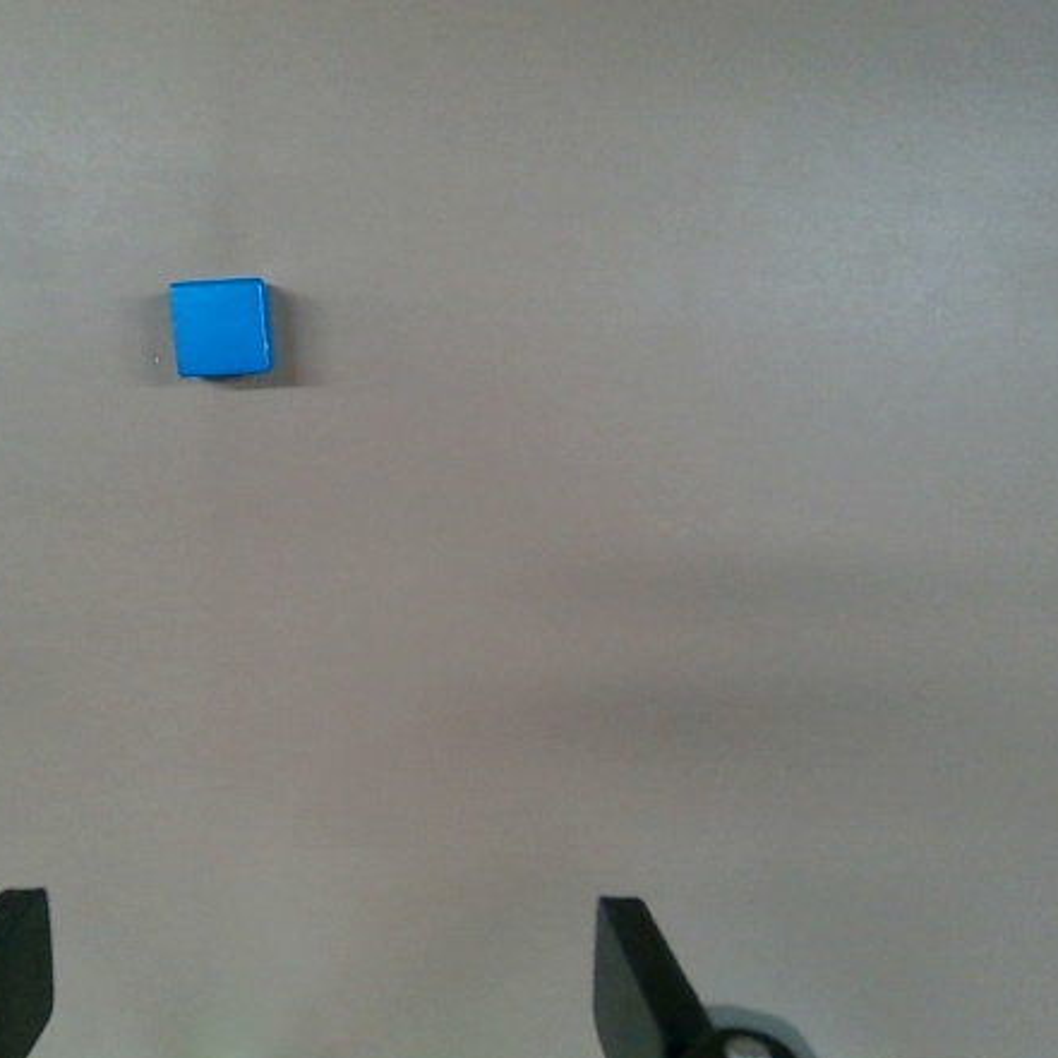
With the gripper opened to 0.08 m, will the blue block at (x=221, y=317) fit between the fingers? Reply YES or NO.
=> YES.
